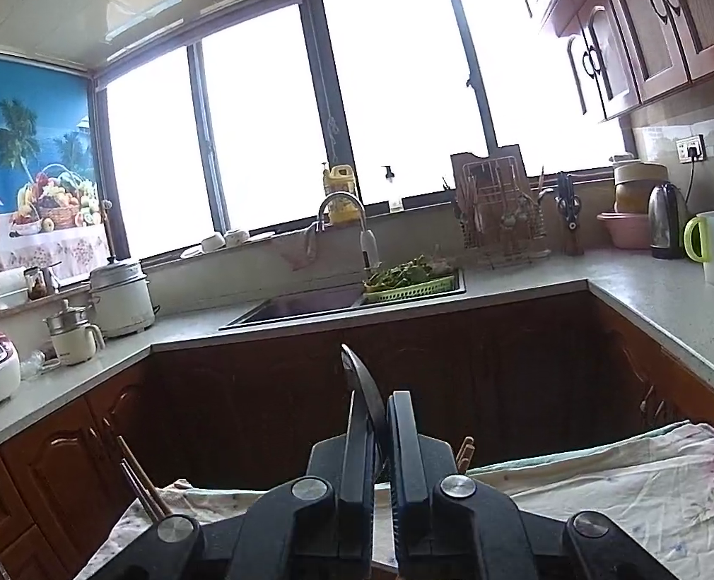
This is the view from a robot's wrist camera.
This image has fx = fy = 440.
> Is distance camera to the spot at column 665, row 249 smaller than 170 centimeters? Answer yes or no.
yes
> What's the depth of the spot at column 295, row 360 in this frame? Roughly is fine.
130 centimeters
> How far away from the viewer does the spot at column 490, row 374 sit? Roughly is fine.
119 centimeters
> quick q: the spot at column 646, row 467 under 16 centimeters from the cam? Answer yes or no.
no
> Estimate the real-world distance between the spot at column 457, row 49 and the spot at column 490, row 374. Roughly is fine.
142 centimeters
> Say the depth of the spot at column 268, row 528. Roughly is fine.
7 centimeters
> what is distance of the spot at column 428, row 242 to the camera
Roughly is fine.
167 centimeters
